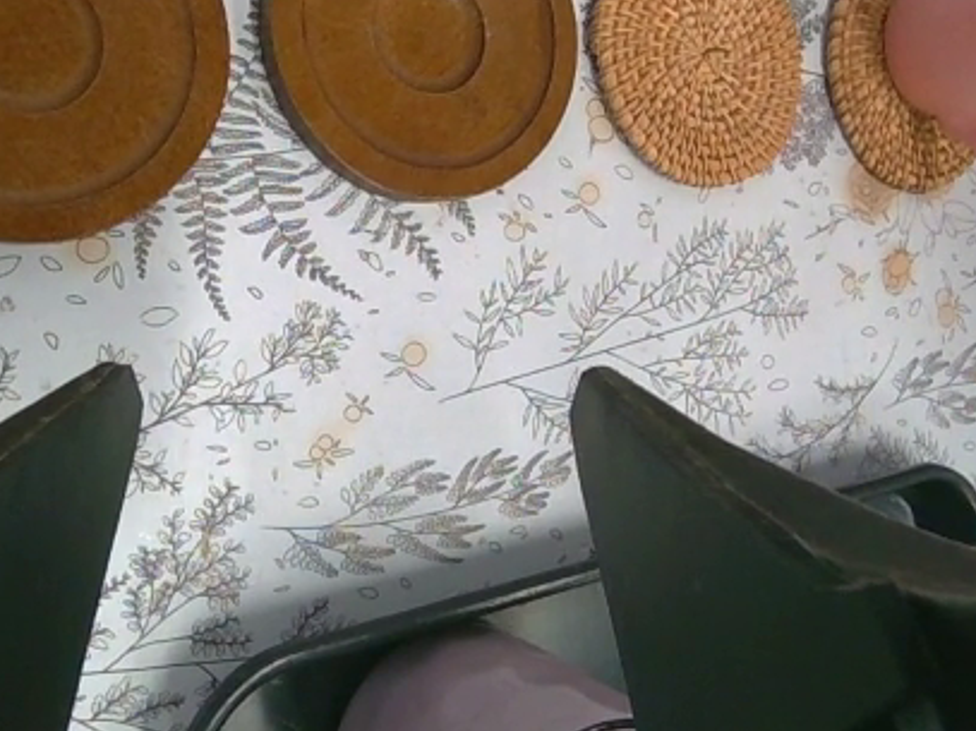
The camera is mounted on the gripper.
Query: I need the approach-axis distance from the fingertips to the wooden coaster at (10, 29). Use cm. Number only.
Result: 12.4
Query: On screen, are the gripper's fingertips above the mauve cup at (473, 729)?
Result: yes
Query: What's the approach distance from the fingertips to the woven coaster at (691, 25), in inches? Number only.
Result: 8.1
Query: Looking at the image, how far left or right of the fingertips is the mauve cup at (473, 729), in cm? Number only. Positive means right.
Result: 2.9
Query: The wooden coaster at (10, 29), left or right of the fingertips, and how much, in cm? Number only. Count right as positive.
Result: -9.2
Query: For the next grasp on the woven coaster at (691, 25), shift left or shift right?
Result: right
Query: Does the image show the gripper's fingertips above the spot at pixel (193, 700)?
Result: yes
